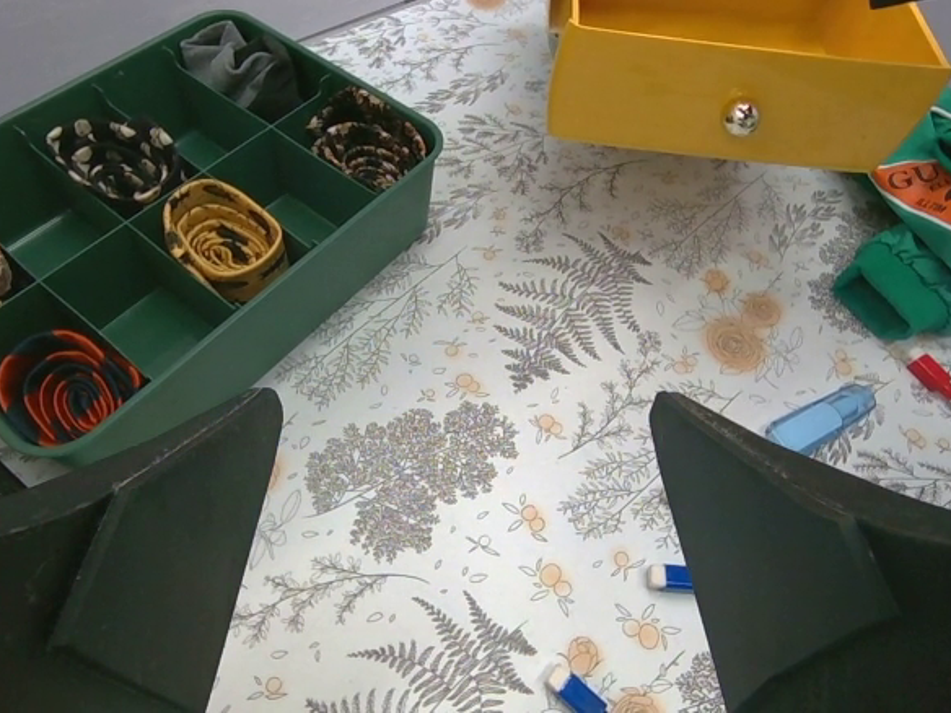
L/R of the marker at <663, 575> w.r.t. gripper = Right.
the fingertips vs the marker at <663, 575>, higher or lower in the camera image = Higher.
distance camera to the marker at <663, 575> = 354 millimeters.
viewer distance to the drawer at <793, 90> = 368 millimeters.
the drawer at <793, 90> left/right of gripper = Right.
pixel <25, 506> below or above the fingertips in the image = Below.
